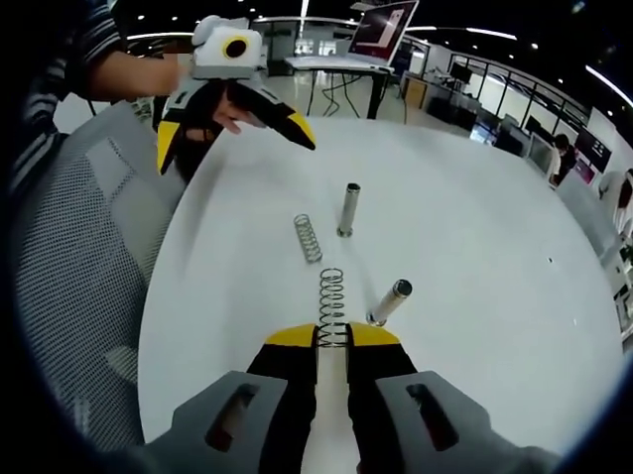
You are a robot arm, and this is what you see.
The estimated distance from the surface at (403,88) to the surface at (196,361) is 522.1 centimetres.
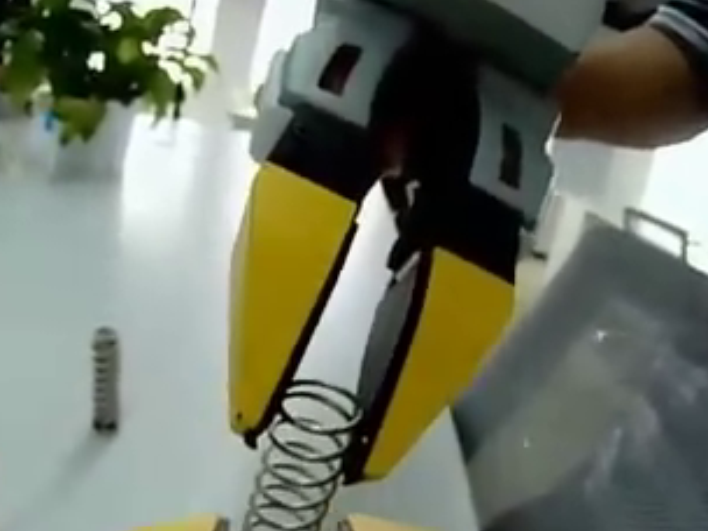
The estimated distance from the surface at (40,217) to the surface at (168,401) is 37.6 centimetres.
